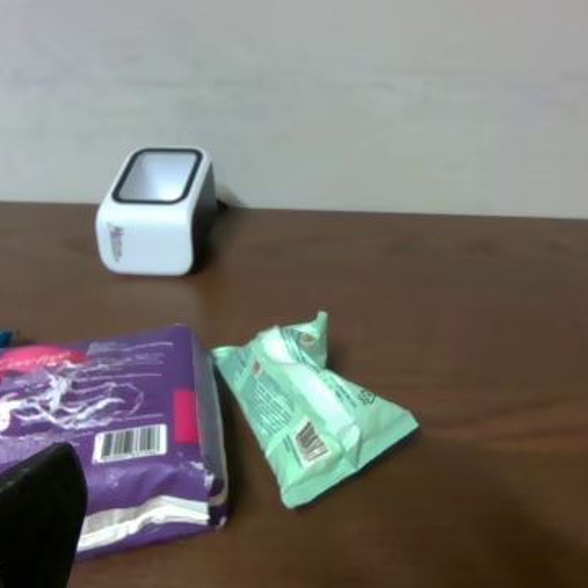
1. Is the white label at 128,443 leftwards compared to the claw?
yes
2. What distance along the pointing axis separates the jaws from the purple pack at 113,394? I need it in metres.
About 0.149 m.
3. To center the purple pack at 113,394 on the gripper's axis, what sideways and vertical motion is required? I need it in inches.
Shift 4.5 in to the left and 3.4 in down.
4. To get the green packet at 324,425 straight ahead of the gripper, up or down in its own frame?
The gripper should go down.
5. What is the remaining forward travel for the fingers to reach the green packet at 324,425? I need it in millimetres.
Approx. 158 mm.
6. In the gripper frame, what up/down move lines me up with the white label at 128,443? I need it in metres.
The up/down offset of the white label at 128,443 from the tool axis, in the end effector's frame, is 0.093 m down.
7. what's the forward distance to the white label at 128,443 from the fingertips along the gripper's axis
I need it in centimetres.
Around 11.9 cm to go.
